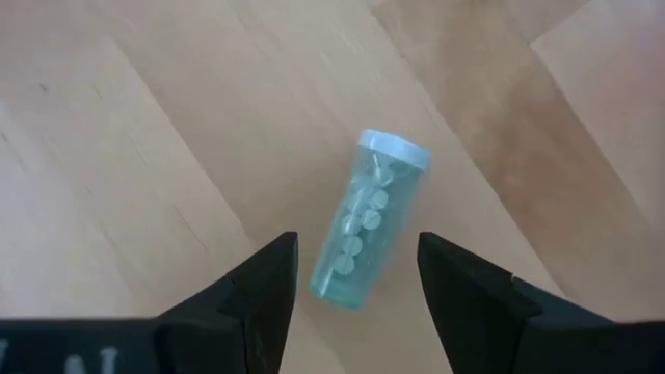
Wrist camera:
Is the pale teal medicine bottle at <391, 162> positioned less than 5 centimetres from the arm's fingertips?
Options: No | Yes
Yes
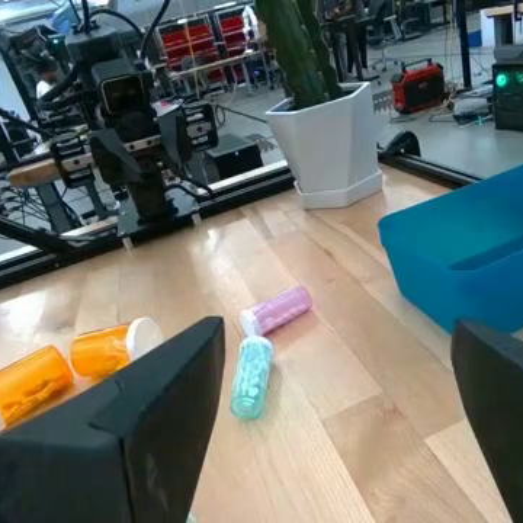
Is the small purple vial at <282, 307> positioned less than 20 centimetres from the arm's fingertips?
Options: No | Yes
No
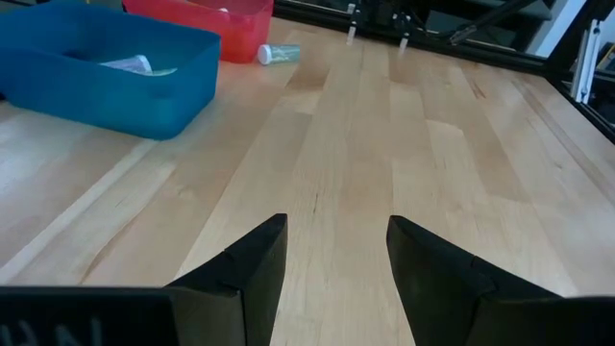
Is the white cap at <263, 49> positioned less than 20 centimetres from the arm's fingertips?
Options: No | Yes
No
